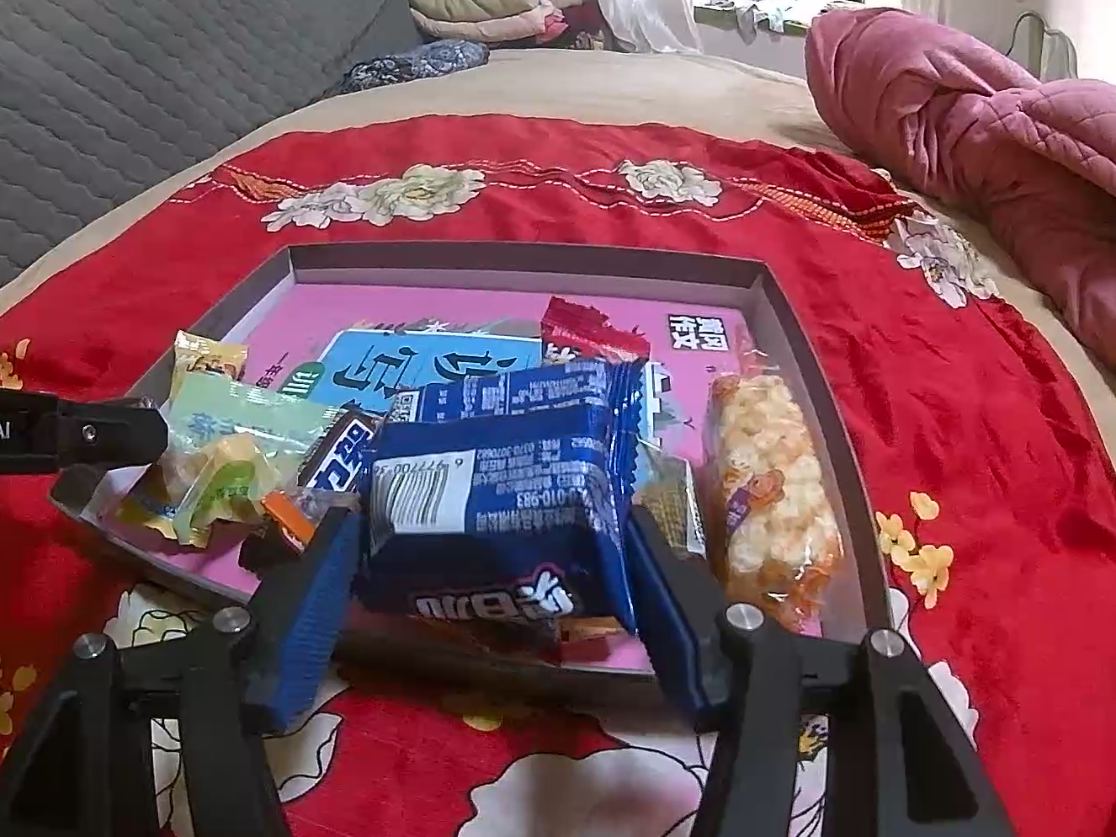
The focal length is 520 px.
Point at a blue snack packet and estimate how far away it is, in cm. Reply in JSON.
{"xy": [495, 516], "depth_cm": 9.4}
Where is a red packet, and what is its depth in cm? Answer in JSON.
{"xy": [574, 330], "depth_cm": 17.4}
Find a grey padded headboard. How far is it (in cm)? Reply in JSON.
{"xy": [149, 34], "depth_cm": 56.6}
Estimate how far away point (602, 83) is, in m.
0.88
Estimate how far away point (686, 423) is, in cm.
21.0
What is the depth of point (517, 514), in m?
0.09
